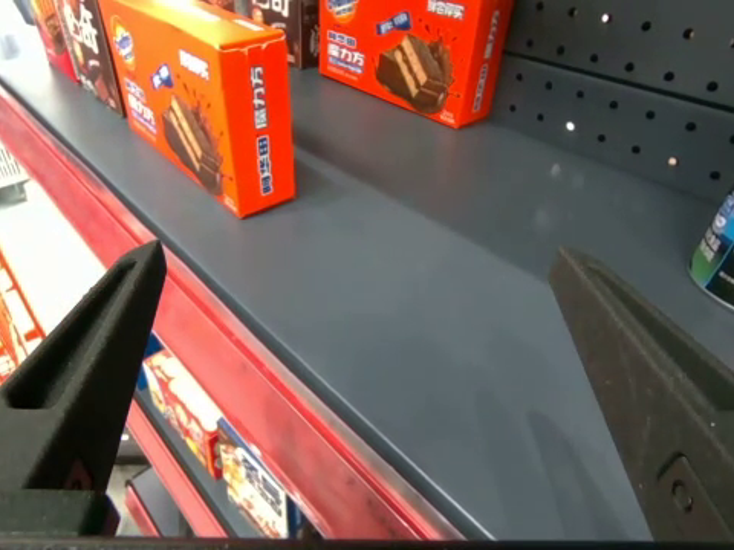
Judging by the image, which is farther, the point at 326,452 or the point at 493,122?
the point at 493,122

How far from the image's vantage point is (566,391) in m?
0.231

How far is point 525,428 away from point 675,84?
0.265 meters

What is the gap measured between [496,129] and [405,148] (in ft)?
0.285

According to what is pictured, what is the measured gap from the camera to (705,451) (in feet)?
0.254

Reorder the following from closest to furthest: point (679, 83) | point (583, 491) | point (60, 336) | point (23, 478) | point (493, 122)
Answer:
point (23, 478) < point (60, 336) < point (583, 491) < point (679, 83) < point (493, 122)

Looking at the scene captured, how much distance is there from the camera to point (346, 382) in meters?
0.224

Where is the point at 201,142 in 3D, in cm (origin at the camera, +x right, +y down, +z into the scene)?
(-10.1, -8.0, 29.7)

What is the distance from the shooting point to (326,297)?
26.3cm

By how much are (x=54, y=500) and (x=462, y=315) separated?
221mm

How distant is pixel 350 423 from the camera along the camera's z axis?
0.708ft

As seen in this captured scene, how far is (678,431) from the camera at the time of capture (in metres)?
0.083

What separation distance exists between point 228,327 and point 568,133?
301 millimetres

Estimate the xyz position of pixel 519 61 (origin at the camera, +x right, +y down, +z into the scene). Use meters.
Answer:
(0.118, -0.167, 0.400)

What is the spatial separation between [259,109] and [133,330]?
0.670ft

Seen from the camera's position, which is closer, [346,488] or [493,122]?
[346,488]

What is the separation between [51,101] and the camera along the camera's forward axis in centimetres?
41.6

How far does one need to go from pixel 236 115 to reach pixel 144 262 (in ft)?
0.598

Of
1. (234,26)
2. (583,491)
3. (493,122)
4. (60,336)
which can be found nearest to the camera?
(60,336)

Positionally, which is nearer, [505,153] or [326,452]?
[326,452]

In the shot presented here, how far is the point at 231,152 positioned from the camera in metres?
0.276

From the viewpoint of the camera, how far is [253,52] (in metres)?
0.254

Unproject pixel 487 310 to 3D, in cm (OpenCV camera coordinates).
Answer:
(6.1, 1.9, 26.5)
